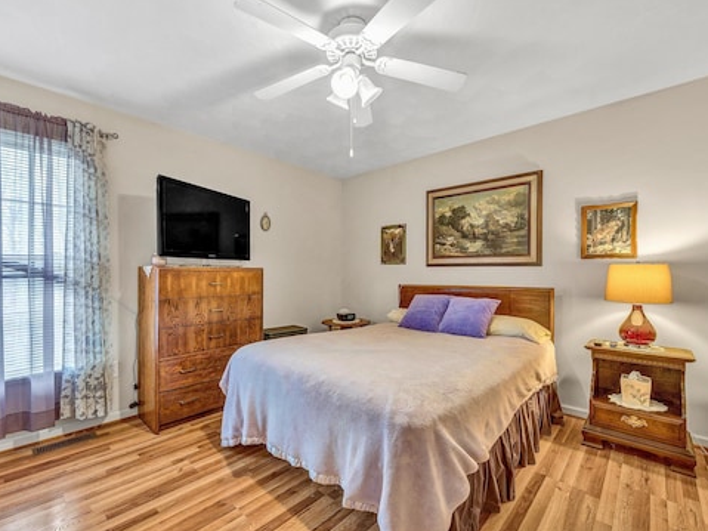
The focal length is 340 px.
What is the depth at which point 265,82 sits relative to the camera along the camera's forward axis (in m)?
2.47

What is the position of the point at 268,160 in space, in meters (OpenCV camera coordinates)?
(-1.00, -1.20, 3.98)

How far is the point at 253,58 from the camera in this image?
7.18 feet

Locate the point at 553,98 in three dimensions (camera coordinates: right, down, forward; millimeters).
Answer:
(1550, -1281, 2712)

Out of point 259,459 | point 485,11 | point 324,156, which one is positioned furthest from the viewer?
point 324,156

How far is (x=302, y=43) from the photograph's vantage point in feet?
6.76

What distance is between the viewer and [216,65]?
2267 mm

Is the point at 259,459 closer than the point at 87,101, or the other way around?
the point at 259,459

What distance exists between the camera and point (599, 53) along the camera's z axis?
7.13 feet

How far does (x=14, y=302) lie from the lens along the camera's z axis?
2.30 metres

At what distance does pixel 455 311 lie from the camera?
303 cm

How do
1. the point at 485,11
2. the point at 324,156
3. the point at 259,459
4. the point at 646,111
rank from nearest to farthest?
the point at 485,11 → the point at 259,459 → the point at 646,111 → the point at 324,156

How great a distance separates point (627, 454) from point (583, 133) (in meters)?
2.51

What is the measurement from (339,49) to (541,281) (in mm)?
2527

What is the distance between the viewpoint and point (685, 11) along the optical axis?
1842 mm

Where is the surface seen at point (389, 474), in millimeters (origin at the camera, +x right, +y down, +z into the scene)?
(141, 831, 1282)

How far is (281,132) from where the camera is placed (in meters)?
3.30

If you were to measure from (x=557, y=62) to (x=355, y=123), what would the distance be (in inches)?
53.0

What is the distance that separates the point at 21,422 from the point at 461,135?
430 cm

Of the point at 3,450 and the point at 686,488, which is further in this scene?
the point at 3,450

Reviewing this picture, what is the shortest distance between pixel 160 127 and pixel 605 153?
3.84 metres

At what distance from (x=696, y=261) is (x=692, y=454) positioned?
1.31 metres
